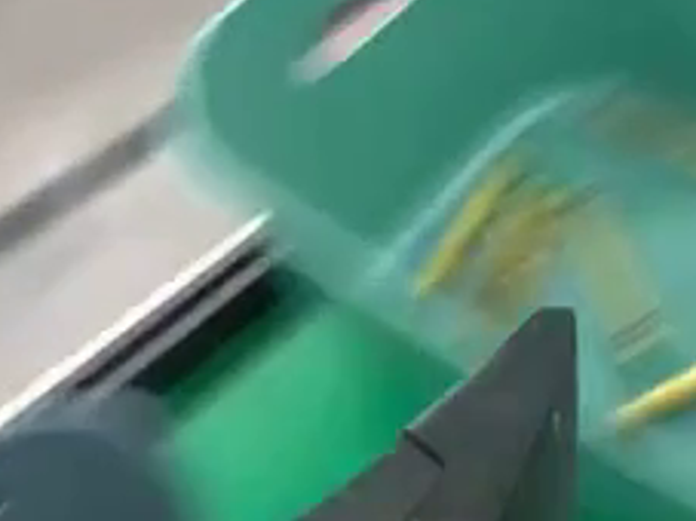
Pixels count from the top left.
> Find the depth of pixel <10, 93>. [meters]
~1.903 meters.
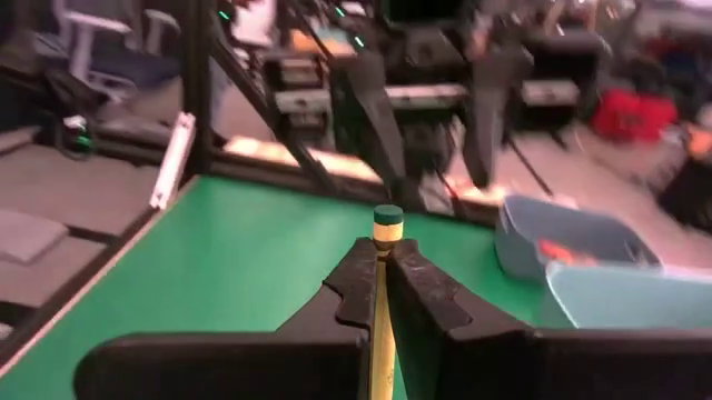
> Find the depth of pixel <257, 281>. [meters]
~0.433 meters.
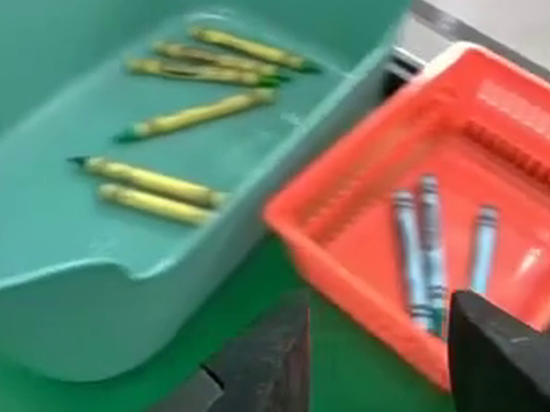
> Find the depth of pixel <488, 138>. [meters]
~0.318 meters.
